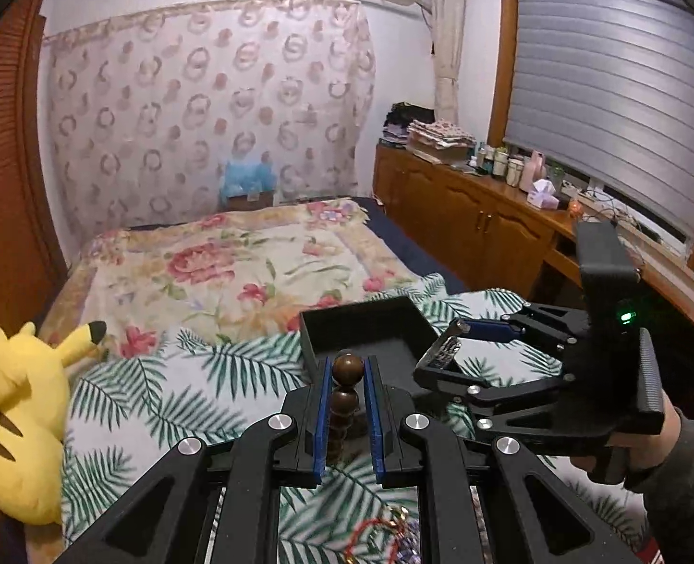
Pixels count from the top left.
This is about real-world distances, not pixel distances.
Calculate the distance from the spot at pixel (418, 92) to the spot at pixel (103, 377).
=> Roughly 245.2cm.
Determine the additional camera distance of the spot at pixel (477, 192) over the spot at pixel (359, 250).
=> Roughly 25.7cm.
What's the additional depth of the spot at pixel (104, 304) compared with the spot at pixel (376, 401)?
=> Roughly 61.2cm.
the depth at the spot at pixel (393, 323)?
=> Roughly 34.9cm.
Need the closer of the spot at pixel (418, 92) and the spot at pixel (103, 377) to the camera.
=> The spot at pixel (103, 377).
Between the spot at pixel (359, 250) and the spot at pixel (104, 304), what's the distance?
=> Roughly 93.6cm.
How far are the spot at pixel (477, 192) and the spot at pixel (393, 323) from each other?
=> Roughly 131.6cm.
